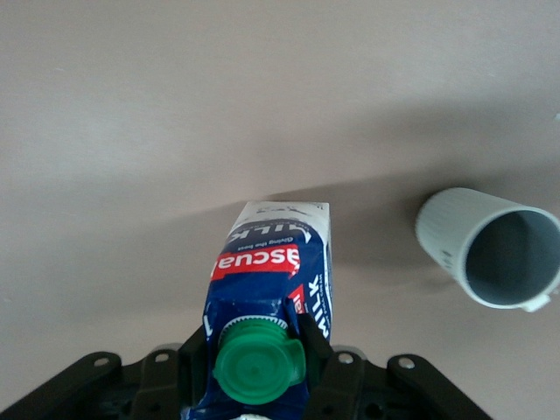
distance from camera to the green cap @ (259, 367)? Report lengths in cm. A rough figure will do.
That's 13 centimetres.
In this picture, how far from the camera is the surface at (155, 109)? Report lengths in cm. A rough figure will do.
It's 32 centimetres away.
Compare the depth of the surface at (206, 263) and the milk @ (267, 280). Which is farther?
The surface at (206, 263) is farther.
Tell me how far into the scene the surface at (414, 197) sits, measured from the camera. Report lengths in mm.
Somewhere near 341 millimetres.
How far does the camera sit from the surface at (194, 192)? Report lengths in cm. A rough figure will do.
Close to 34 centimetres.
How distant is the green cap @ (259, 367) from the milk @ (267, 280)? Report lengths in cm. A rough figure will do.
It comes to 4 centimetres.
